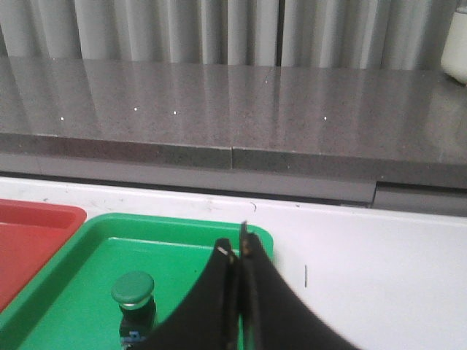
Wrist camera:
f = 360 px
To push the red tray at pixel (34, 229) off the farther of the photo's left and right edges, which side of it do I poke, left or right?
left
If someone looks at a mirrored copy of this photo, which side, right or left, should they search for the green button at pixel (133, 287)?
right
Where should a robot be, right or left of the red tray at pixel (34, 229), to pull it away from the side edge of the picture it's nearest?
right
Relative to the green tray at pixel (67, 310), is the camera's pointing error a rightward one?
yes
